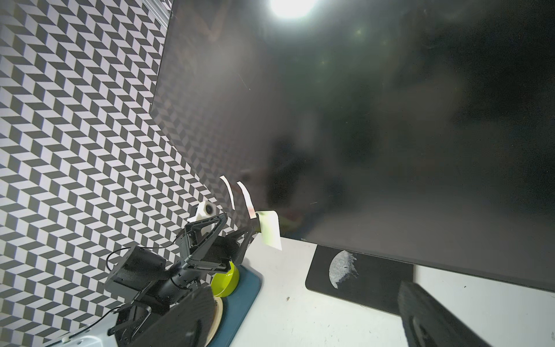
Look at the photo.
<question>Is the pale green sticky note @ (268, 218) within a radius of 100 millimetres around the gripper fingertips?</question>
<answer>no</answer>
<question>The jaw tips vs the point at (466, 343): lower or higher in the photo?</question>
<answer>higher</answer>
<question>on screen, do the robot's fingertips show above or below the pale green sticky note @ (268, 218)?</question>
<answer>below</answer>
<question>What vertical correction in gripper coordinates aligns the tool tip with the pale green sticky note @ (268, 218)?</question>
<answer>136 millimetres down</answer>
